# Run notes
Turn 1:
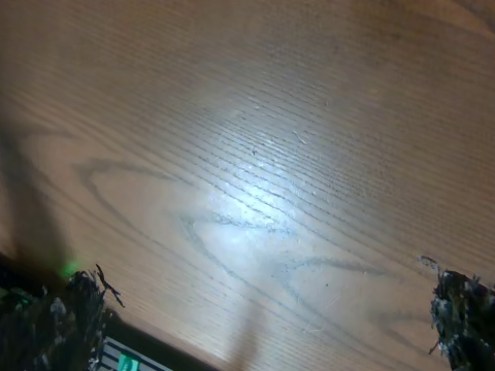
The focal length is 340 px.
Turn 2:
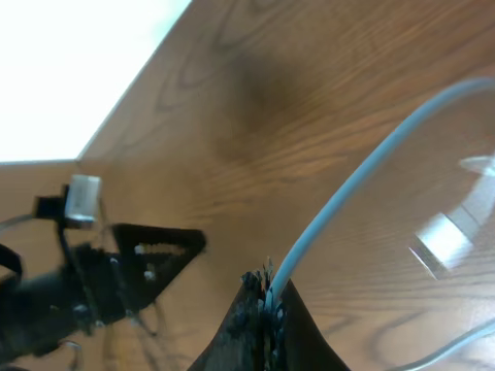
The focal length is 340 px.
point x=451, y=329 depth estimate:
31.8 cm
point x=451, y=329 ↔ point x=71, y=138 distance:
92.3 cm
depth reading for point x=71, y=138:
90.0 cm
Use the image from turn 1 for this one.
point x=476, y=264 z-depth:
24.5 cm
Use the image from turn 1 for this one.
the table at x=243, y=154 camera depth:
27.0 cm
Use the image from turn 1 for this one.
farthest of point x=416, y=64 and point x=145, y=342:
point x=145, y=342
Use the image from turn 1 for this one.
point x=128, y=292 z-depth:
36.7 cm
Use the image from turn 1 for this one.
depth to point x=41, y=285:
40.3 cm
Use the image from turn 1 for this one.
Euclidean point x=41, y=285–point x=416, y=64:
44.8 cm
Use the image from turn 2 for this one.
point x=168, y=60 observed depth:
61.8 cm
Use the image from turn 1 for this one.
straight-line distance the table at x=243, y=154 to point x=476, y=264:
19.8 cm
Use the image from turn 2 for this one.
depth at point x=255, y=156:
48.5 cm
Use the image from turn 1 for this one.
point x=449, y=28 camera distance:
19.9 cm
